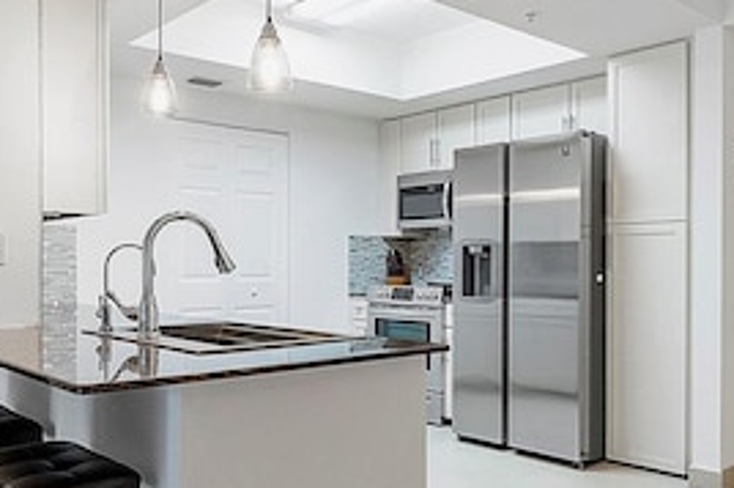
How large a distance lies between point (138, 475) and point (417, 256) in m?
4.57

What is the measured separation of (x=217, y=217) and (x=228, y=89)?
0.87m

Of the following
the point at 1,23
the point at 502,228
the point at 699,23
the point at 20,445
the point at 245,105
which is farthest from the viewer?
the point at 245,105

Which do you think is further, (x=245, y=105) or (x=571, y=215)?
(x=245, y=105)

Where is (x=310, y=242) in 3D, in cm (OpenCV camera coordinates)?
(-40, 0, 586)

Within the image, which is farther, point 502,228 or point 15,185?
point 502,228

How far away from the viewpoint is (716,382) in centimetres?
364

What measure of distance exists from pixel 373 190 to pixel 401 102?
35.0 inches

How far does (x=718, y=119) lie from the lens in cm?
365

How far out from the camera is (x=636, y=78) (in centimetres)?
410

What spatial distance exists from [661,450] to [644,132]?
66.4 inches

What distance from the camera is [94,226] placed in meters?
4.82

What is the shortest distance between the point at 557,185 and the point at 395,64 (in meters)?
1.87

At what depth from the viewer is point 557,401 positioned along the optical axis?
4178 mm

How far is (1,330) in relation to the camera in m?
2.88

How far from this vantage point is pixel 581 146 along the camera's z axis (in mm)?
4116

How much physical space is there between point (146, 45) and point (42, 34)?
1145mm

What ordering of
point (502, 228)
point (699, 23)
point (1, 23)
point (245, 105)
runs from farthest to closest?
point (245, 105) > point (502, 228) > point (699, 23) > point (1, 23)

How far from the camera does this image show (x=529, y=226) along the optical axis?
173 inches

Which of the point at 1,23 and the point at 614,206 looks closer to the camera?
the point at 1,23

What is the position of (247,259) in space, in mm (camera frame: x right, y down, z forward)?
(-818, 114, 5517)

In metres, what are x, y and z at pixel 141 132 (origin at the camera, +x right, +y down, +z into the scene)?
(-1.41, -0.70, 5.02)

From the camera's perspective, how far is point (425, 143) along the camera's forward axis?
594 centimetres
